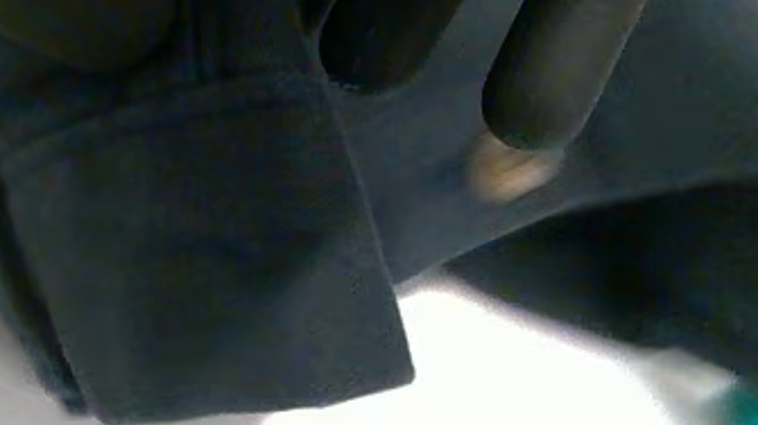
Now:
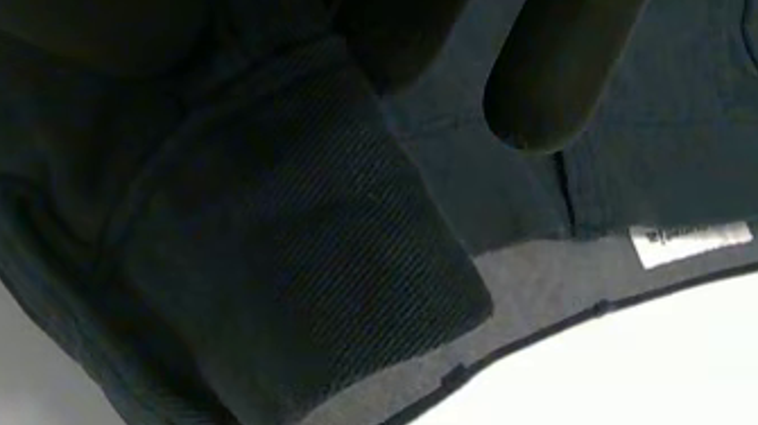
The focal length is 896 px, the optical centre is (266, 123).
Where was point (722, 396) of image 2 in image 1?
out of view
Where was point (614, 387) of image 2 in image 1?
out of view
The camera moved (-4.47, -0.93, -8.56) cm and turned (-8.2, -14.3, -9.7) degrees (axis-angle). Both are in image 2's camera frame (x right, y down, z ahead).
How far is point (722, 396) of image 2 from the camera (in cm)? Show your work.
Match in image 1: out of view, so can't triangulate
Depth ~ 28.7 cm
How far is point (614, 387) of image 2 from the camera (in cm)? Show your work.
Match in image 1: out of view, so can't triangulate
Depth ~ 26.2 cm
